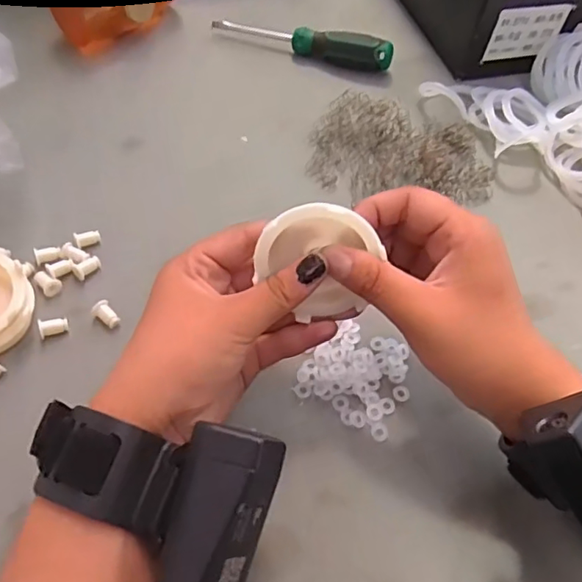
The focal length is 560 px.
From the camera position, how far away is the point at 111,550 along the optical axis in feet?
0.69

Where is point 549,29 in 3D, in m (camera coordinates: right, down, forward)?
(0.215, -0.218, 0.463)

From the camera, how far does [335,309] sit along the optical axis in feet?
0.90

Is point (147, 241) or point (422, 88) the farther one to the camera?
point (422, 88)

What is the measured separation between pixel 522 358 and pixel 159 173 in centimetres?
27.9

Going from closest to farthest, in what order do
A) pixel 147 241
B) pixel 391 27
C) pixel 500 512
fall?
pixel 500 512 → pixel 147 241 → pixel 391 27

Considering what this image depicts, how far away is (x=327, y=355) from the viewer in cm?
32.2

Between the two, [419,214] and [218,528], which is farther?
[419,214]

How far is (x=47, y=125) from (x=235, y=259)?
0.793 feet

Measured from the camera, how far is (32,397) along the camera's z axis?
30.3 cm

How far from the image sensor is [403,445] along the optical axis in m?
0.30

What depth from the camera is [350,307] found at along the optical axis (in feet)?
0.89

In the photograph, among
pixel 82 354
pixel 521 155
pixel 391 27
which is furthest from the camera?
pixel 391 27

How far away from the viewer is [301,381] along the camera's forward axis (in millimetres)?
312

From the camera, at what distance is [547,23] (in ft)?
1.50

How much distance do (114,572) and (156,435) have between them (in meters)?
0.05

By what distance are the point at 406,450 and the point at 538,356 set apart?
0.09 meters

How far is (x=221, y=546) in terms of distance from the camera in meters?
0.20

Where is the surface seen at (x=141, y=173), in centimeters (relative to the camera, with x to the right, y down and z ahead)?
(-10.8, -8.5, 40.2)

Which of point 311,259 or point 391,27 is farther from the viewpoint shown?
point 391,27

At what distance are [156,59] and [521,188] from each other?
1.045ft

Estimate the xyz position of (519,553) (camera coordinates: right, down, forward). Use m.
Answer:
(0.112, 0.128, 0.272)

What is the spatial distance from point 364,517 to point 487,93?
1.133ft
